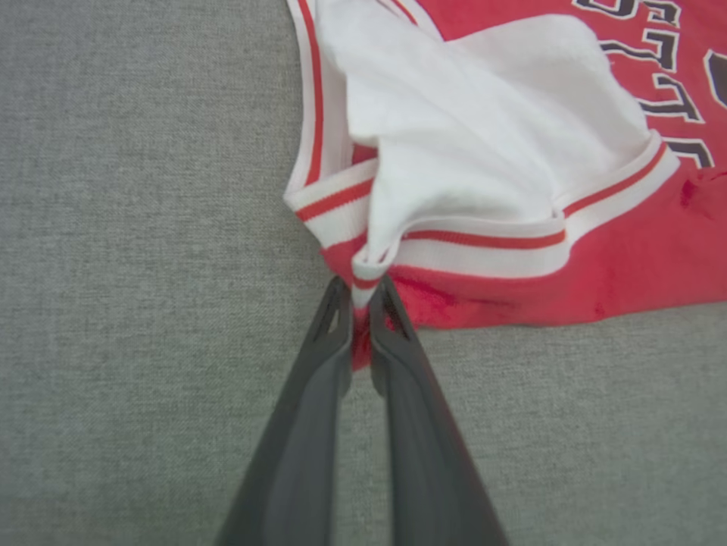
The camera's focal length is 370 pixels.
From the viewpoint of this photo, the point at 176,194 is 12.6cm away.
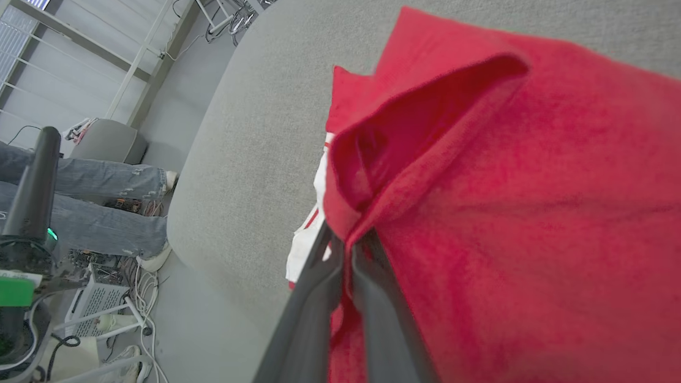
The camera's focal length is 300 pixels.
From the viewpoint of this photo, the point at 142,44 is 268.2cm away.
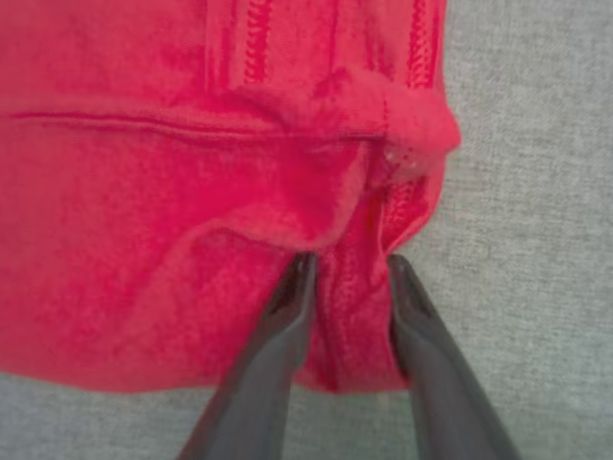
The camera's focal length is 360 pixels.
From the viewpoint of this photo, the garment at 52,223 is 10.1cm away.
